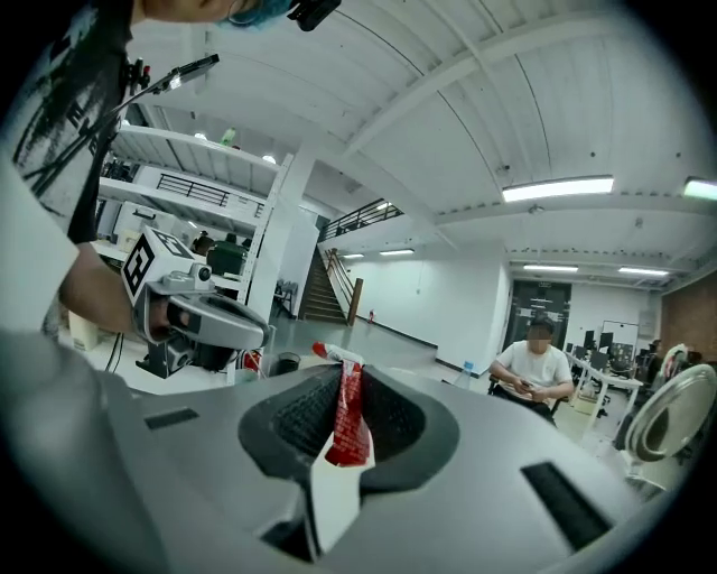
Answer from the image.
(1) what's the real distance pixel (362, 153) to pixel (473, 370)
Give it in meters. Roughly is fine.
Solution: Straight line: 4.3 meters.
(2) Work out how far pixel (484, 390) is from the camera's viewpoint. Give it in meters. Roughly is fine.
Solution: 2.2 meters, roughly.
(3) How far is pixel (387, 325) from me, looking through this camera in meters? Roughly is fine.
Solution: I'd say 4.9 meters.
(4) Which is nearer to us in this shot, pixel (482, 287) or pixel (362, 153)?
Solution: Closer: pixel (362, 153)
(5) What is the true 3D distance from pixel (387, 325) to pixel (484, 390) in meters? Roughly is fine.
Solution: Roughly 3.1 meters.
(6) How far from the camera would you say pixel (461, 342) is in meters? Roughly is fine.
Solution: 3.2 meters or so.
